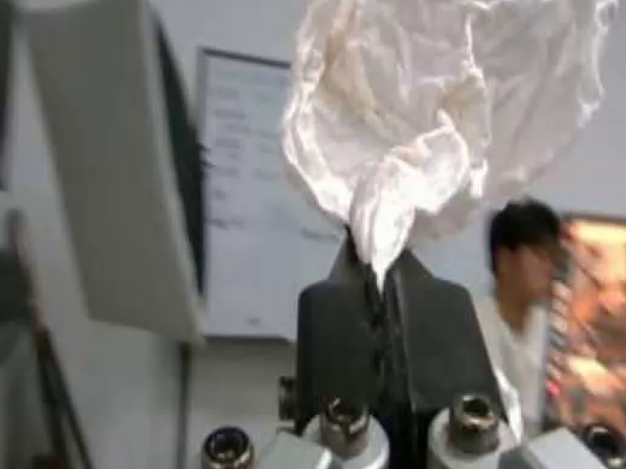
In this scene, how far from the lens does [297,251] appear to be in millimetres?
2782

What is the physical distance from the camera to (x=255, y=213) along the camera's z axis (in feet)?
8.816

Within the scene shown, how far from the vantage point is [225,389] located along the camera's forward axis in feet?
9.592

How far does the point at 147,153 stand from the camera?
143.2 centimetres

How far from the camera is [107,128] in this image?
1483mm

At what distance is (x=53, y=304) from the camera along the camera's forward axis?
260.7 cm

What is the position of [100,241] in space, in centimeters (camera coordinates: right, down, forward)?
(-60.7, 1.5, 168.2)

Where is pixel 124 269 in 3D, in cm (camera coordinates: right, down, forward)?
(-53.3, 7.6, 166.3)

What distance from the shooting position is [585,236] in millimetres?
1203

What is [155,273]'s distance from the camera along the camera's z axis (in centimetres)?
158.5

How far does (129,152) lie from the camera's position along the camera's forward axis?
1465mm
